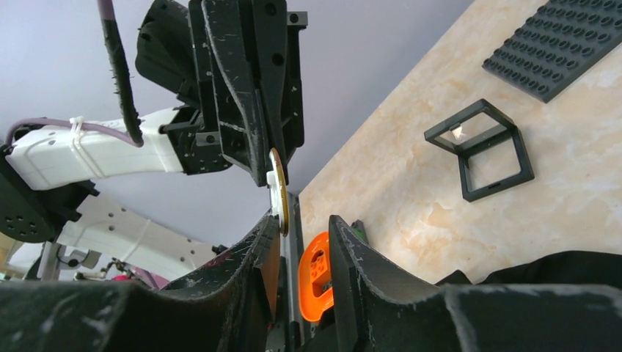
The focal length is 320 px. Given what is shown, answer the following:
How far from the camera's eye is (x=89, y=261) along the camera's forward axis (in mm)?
457

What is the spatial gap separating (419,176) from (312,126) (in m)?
0.33

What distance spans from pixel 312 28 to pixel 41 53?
508 millimetres

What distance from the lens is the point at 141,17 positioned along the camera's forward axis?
0.57 metres

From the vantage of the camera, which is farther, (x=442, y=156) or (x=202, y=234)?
(x=202, y=234)

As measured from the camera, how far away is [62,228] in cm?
39.0

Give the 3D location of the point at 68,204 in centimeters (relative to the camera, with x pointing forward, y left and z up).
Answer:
(39.0, 30.2, -3.3)

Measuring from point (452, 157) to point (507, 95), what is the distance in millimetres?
96

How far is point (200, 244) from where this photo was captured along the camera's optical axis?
499 mm

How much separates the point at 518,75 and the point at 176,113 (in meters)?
0.39

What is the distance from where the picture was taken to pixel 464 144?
37.3 cm

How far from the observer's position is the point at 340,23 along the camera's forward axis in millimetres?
605

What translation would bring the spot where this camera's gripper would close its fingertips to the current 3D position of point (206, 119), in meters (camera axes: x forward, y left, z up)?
(0.080, 0.072, 0.063)

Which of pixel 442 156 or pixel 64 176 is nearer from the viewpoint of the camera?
pixel 64 176

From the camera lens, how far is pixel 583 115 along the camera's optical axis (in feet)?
0.97

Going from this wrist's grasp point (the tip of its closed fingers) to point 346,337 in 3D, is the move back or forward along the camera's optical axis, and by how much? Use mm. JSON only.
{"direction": "back", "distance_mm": 66}

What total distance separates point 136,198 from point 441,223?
2.317 ft

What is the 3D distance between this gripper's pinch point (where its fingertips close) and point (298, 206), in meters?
0.59

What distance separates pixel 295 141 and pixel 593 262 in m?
0.23

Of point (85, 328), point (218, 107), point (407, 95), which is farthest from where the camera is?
point (407, 95)

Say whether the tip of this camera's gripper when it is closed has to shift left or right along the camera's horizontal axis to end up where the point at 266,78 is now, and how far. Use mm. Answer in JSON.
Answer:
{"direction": "left", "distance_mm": 22}

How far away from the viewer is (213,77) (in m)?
0.21

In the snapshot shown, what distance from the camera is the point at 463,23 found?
53.9 centimetres

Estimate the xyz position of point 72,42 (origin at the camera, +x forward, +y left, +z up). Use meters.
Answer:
(0.579, 0.442, 0.252)

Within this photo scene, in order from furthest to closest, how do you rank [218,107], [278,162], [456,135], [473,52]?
[473,52]
[456,135]
[218,107]
[278,162]

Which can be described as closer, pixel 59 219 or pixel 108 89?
pixel 59 219

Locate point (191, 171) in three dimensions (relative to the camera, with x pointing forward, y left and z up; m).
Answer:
(0.338, 0.127, 0.007)
